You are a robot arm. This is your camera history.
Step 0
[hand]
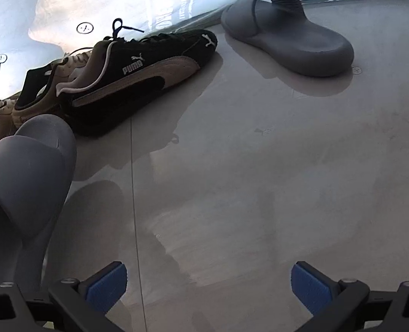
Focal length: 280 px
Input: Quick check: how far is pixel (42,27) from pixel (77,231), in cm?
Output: Estimated: 35.9cm.
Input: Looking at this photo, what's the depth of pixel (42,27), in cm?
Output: 38.8cm.
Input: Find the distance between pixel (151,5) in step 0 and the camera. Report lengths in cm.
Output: Approximately 42.0cm.
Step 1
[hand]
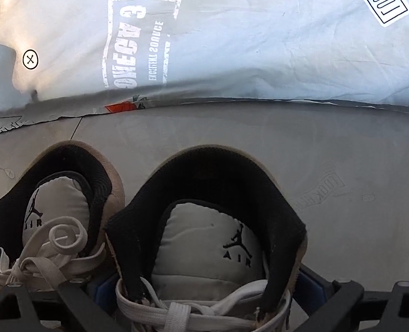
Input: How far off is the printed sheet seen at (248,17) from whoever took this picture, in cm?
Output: 26.3cm from the camera.
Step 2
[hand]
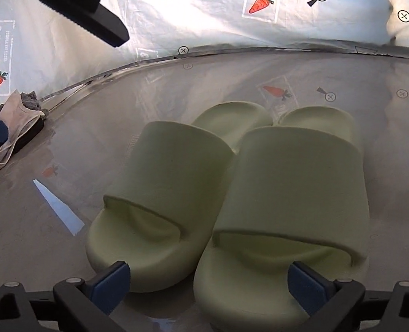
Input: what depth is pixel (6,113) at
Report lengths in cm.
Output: It's roughly 53.2cm from the lens.
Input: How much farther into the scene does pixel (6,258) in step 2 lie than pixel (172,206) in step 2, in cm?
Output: Pixel (6,258) in step 2 is 8.0cm farther back.
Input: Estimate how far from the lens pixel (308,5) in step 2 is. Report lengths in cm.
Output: 51.7cm from the camera.
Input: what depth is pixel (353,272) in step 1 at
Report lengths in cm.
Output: Somewhere near 18.4cm.
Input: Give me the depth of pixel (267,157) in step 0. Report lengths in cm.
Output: I'd estimate 26.3cm.
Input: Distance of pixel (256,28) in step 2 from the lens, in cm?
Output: The depth is 59.5cm.
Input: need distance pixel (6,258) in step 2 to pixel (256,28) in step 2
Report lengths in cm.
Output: Around 64.1cm, point to point.
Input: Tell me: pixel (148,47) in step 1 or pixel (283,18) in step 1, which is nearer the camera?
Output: Closer: pixel (283,18) in step 1
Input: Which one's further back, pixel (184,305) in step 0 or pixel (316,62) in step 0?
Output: Pixel (316,62) in step 0, by depth.
